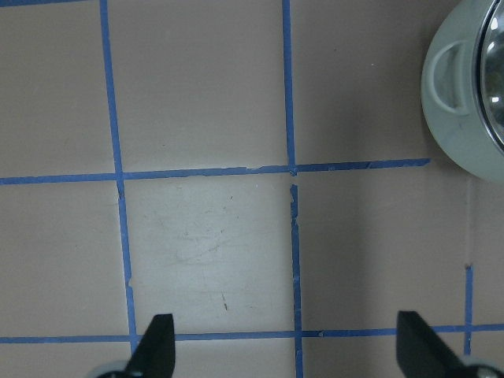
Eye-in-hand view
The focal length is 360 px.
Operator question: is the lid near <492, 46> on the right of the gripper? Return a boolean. True
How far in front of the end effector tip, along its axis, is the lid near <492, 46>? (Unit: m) 0.214m.
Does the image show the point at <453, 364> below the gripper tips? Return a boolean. True.
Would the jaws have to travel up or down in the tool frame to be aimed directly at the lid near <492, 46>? Up.
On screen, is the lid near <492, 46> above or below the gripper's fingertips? Above.
